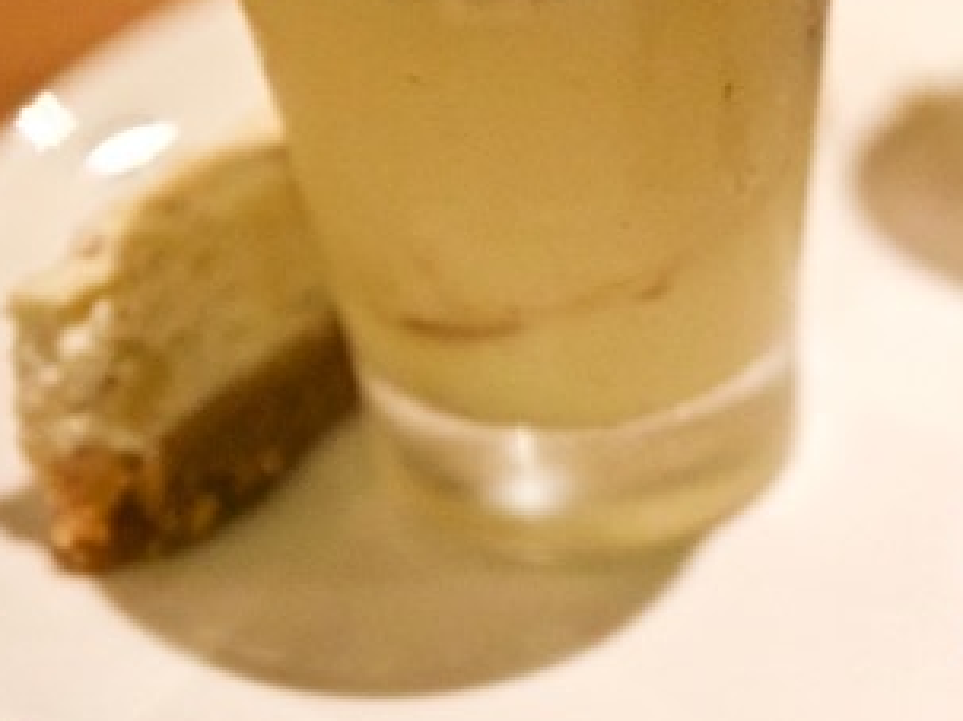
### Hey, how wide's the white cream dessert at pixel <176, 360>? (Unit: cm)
roughly 3.3 centimetres

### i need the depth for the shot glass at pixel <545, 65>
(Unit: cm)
roughly 27.6 centimetres

